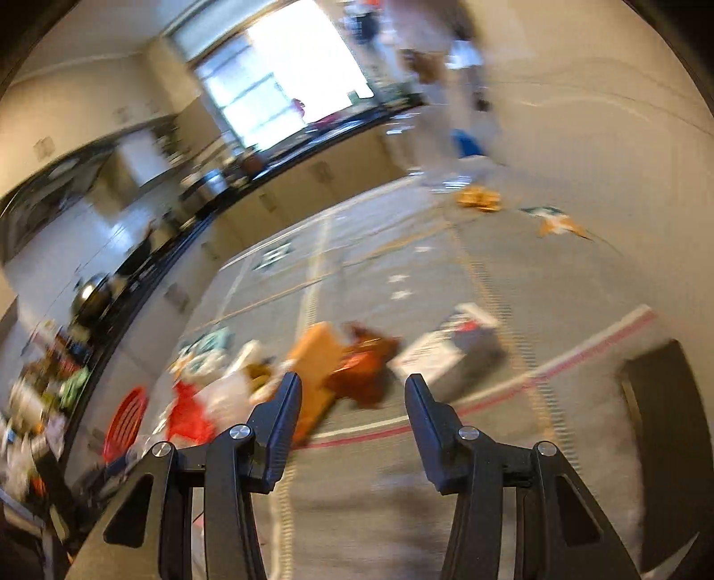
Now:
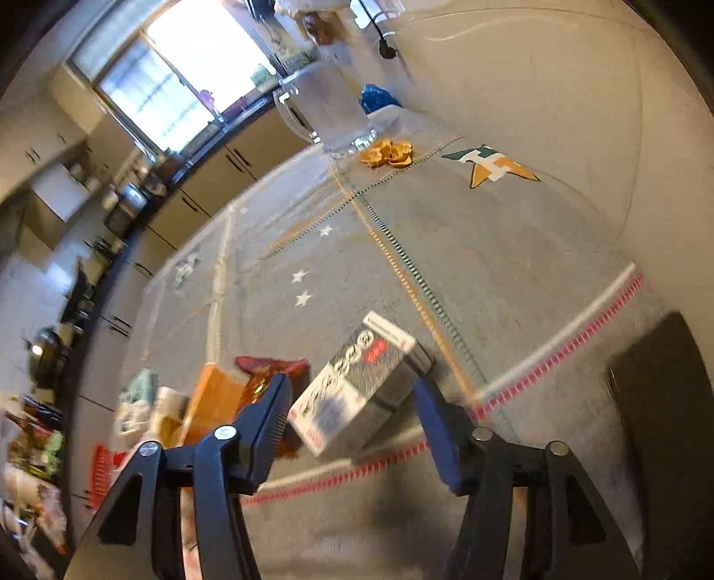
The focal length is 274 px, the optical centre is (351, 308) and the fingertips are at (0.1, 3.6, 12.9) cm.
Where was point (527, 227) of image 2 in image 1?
[577, 270]
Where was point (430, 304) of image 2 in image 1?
[501, 312]
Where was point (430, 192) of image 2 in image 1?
[508, 235]
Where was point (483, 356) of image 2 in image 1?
[534, 349]
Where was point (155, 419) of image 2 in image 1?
[236, 365]
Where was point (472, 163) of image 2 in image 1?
[541, 218]
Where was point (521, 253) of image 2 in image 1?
[570, 287]
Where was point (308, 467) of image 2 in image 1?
[388, 416]
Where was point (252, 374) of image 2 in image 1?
[361, 335]
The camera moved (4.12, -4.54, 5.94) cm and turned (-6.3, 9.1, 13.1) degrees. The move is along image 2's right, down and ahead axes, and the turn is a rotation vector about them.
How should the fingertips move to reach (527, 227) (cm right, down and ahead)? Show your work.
In image 1: (577, 270)
Lens distortion: too large to triangulate
Depth ≈ 16.4 cm
Right of the camera ≈ 12.8 cm
Down from the camera ≈ -5.9 cm
Offset = (right, down, depth) − fingertips = (12.8, -5.9, 16.4) − (0.1, 3.6, 12.9) = (12.7, -9.5, 3.5) cm
If I closed now, would that point be between the fingertips? no
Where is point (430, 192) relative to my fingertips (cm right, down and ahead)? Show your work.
In image 1: (508, 235)
Lens distortion: too large to triangulate
Depth ≈ 23.3 cm
Right of the camera ≈ 7.3 cm
Down from the camera ≈ -10.8 cm
Offset = (right, down, depth) − fingertips = (7.3, -10.8, 23.3) − (0.1, 3.6, 12.9) = (7.2, -14.4, 10.4) cm
If I closed now, would that point be between the fingertips? no
